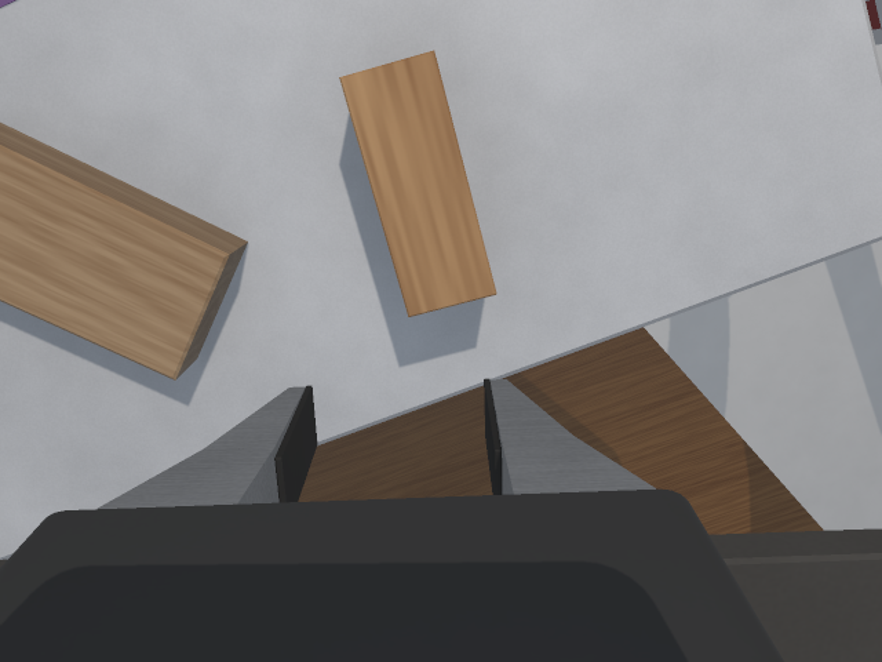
> how far is the block at x=419, y=182 in front of gripper along the direction its pointing
Use cm. Just the number.
8.7
> hmm, the block at x=108, y=257... left of my hand or right?
left
> For the hand to aim right at the block at x=419, y=182, up or down according to its camera?
up
> Operator check: the point at x=823, y=77 left or right of TCP?
right
> How far sideways must you move the gripper to be aligned with the block at x=419, y=182 (cm)? Just the number. Positive means right.
+0.2
